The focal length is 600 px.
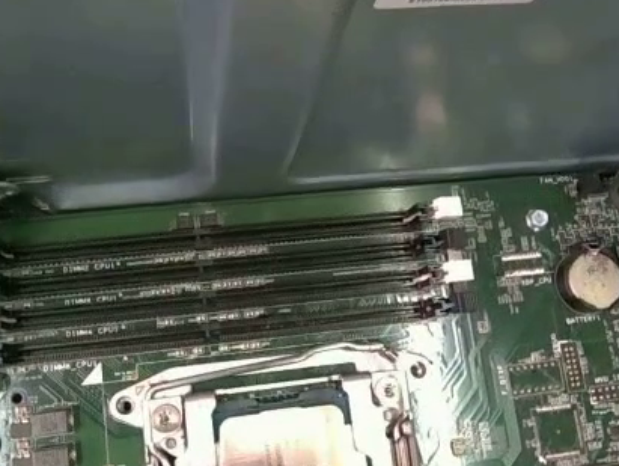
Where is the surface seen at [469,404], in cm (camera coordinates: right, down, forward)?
(5.2, 5.7, 19.7)

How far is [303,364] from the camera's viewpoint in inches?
7.40

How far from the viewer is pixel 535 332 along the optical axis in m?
0.207

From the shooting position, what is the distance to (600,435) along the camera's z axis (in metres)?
0.203

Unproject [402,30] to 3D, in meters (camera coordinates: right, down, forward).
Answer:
(0.017, -0.038, 0.116)

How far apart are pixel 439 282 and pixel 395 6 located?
0.343 feet

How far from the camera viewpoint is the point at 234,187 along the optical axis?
0.194 m

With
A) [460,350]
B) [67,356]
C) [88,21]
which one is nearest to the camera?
[88,21]

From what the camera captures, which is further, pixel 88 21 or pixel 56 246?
pixel 56 246

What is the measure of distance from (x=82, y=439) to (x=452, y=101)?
142 millimetres

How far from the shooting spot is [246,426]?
175mm

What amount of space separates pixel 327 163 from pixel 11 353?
11.1 cm

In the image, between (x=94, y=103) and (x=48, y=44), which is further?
(x=94, y=103)

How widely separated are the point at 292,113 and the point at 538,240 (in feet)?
0.373

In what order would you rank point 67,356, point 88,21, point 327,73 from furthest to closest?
point 67,356, point 327,73, point 88,21

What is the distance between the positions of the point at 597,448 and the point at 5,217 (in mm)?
208

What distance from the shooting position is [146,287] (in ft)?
0.612

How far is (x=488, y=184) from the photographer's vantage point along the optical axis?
21.7 cm

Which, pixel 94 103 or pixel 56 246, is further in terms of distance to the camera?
pixel 56 246

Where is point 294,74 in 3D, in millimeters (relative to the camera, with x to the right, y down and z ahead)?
(-3, -33, 127)

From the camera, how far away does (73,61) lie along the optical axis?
113 millimetres

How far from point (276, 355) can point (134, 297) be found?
0.048 metres

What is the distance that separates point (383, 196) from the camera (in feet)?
0.675
